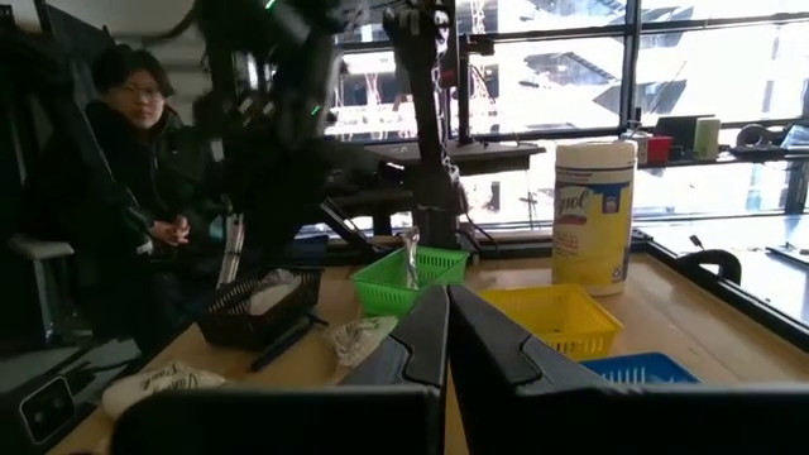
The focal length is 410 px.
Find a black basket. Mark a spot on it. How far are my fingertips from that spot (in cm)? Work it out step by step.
Where the fingertips would meet: at (452, 298), depth ≈ 10.9 cm
Black basket: at (234, 329), depth ≈ 48.3 cm
Ahead = object depth - fingertip depth = 48.3 - 10.9 = 37.4 cm
Right of the fingertips ≈ -22.1 cm
Down from the fingertips ≈ 10.1 cm
Distance = sqrt(ahead^2 + right^2 + down^2) = sqrt(37.4^2 + (-22.1)^2 + 10.1^2) = 44.6 cm
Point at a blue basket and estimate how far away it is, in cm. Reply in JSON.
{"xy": [641, 368], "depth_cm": 33.6}
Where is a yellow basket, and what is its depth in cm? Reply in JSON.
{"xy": [554, 310], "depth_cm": 48.2}
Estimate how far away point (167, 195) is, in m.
1.427
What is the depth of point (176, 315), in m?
1.346
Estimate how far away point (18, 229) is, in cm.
127.1
